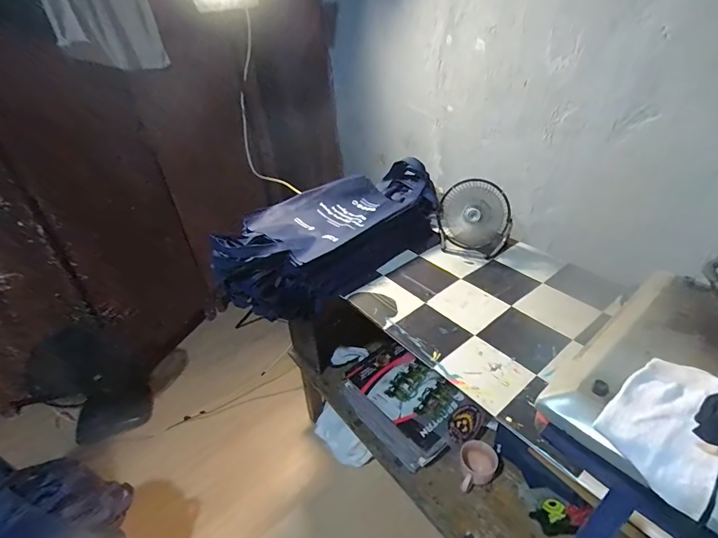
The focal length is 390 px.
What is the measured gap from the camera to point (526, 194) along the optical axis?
3.740ft

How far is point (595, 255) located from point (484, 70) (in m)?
0.589

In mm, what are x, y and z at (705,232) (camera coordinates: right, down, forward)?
(725, -76, 825)

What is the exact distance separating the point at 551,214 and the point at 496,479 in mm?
724

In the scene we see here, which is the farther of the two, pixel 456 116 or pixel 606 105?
pixel 456 116

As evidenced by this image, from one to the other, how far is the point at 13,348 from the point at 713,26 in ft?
7.296

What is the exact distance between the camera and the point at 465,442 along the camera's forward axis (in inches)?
40.51

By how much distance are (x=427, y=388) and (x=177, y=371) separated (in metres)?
1.305

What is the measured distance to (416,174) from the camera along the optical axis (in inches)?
48.14

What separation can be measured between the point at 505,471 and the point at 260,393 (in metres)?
1.054

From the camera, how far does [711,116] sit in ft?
2.545

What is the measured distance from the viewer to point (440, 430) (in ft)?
3.447

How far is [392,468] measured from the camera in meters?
1.063

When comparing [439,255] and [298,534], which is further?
[298,534]

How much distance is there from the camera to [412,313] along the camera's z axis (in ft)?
2.936

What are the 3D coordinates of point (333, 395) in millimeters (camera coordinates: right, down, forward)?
(-78, 390, 1216)

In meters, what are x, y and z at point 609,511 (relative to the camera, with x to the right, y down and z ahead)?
(0.253, 0.245, 0.399)

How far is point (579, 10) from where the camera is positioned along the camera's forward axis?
868 mm

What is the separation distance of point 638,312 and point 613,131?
1.751ft

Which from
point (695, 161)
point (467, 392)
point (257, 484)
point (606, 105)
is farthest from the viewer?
point (257, 484)

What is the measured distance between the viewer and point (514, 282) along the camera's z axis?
0.955 meters

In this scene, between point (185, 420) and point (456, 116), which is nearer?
point (456, 116)

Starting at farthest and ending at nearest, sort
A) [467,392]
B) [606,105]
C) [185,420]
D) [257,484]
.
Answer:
[185,420], [257,484], [606,105], [467,392]
